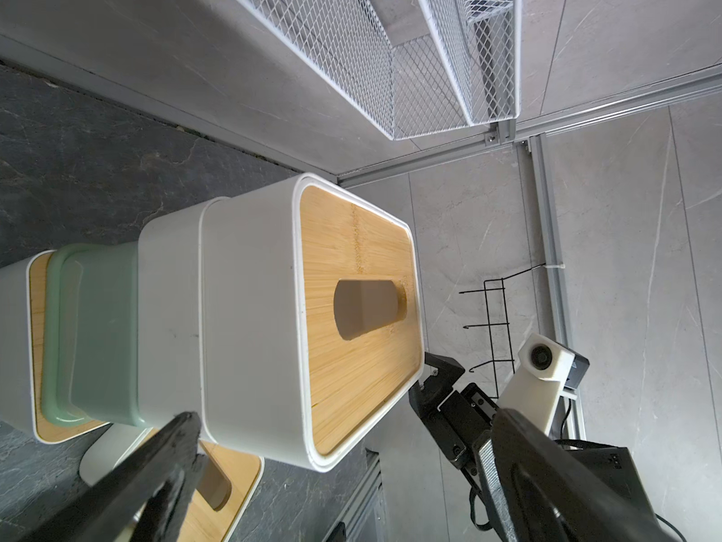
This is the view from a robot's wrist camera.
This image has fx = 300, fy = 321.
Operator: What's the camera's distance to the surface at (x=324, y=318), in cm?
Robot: 14.0 centimetres
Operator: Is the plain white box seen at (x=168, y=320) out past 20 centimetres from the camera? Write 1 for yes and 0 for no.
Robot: 0
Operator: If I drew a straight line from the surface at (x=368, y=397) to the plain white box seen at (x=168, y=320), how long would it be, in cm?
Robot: 11.5 centimetres
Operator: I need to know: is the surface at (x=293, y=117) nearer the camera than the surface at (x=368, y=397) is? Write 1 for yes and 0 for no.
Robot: 0
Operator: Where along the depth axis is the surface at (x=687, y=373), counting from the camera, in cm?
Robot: 59.5 centimetres
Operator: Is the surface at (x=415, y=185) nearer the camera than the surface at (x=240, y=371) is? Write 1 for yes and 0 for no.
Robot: 0
